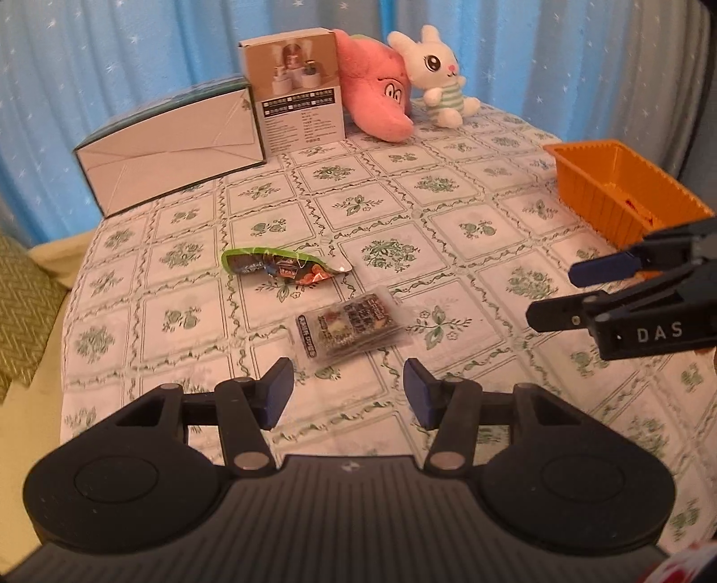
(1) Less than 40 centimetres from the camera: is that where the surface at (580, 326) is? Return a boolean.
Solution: True
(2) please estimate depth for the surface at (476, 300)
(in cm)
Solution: Roughly 26.4 centimetres.
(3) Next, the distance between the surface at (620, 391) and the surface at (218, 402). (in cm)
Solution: Roughly 27.3 centimetres.
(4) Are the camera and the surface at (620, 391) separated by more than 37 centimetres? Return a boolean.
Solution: False
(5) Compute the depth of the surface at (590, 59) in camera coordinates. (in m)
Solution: Roughly 0.626 metres.
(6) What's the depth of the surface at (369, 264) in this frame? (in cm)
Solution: Roughly 30.2 centimetres.
